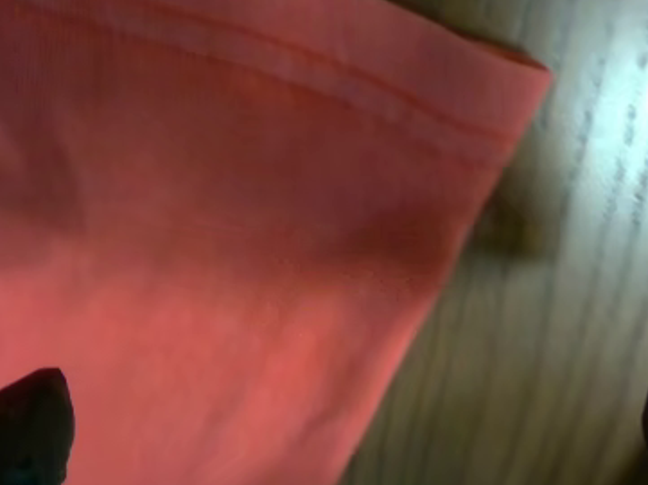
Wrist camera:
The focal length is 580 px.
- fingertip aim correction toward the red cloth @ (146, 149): Left: 40 mm; up: 33 mm.
